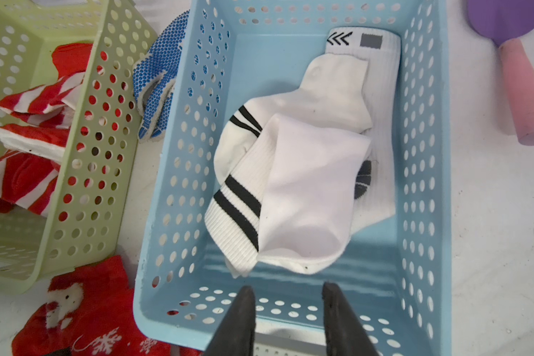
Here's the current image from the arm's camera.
In which lateral direction, left or right, does the green basket at <103, 61> sit relative to the gripper? Answer in a sentence.
=> I'm going with left.
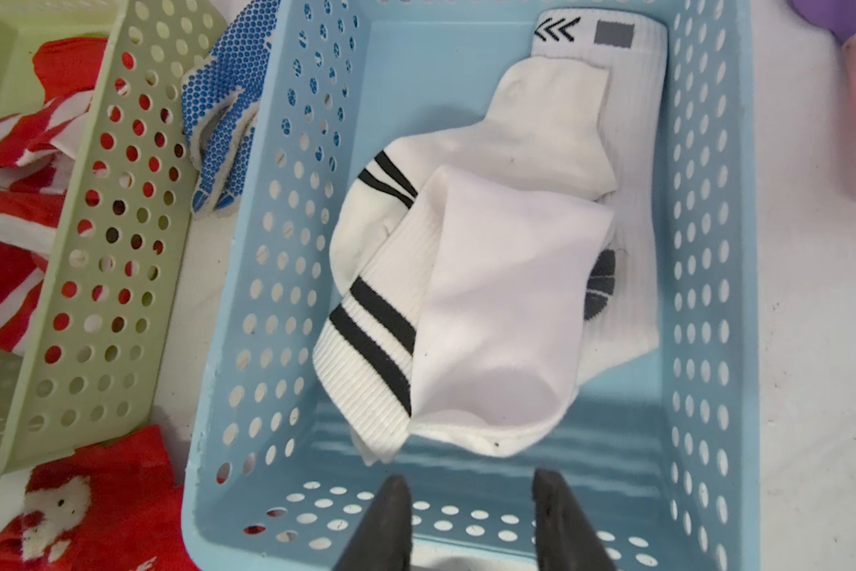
In which lateral direction, left or right, does the blue basket at <722, 273> sit relative to the gripper? Answer in a sentence.
=> I'm going with right.
